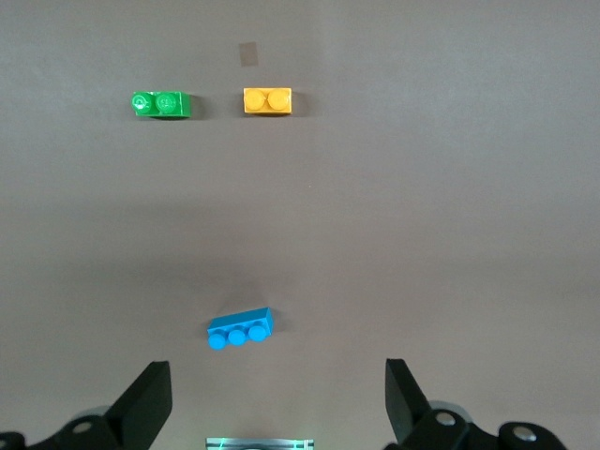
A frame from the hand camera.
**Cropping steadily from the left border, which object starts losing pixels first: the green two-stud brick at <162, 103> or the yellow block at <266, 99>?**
The green two-stud brick

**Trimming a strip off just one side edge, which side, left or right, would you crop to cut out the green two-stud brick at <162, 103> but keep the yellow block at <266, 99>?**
Left

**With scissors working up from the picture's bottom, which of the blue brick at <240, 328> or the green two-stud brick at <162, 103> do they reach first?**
The blue brick

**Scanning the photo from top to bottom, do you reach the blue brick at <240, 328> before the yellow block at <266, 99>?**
No

